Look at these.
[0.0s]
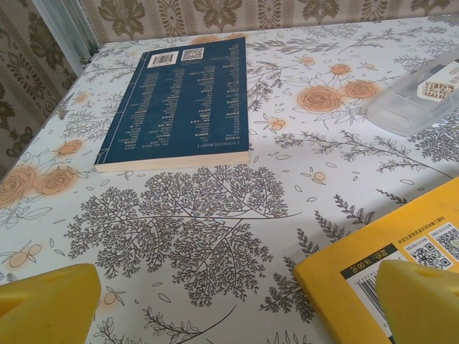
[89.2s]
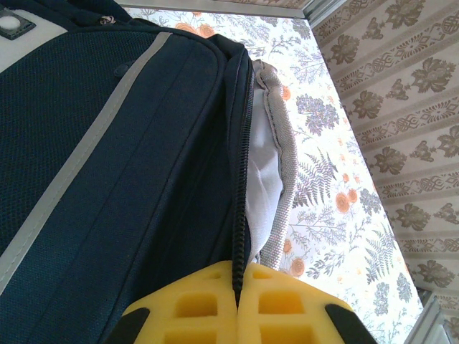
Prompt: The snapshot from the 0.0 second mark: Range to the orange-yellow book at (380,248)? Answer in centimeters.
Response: 14.9 centimetres

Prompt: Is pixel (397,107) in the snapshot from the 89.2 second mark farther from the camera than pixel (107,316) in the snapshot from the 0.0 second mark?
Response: yes

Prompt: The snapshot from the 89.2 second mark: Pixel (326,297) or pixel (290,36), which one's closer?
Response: pixel (326,297)

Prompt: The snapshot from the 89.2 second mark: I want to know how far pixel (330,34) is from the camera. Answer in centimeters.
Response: 66.8 centimetres

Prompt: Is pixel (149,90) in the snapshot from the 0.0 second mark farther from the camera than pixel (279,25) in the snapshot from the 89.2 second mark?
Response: no

